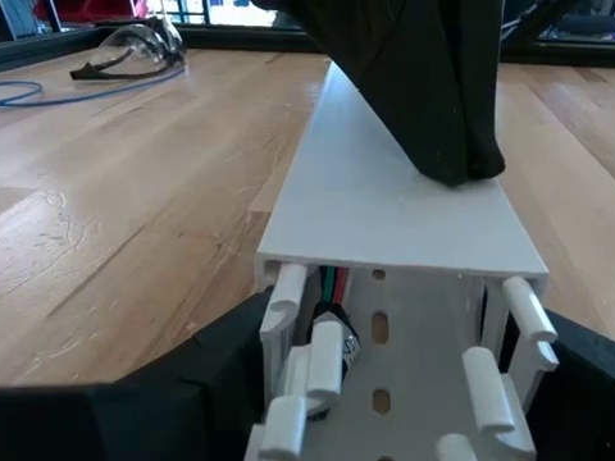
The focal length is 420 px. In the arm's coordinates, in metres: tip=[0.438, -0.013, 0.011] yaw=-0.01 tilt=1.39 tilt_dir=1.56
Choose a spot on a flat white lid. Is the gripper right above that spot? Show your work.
Flat white lid: pixel (383, 192)
Going straight down, the gripper lands at: (386, 307)
Error right in the image: about -0.003 m
Error up in the image: about 0.006 m
Image right, in the arm's axes = (cos(yaw), sin(yaw)) = (cos(-0.01), sin(-0.01)) = (1.000, -0.010)
Image up, in the arm's axes = (-sin(yaw), cos(yaw)) = (0.010, 1.000)
Move = error right * image right + error up * image up = -0.003 * (1.000, -0.010) + 0.006 * (0.010, 1.000) = (-0.003, 0.006) m
Target = tip + move = (0.438, -0.013) + (-0.003, 0.006) = (0.435, -0.007) m
Length of the move = sqrt((-0.003)^2 + 0.006^2) = 0.007 m
Lined up (within 0.02 m)? 0.007 < 0.02, so yes
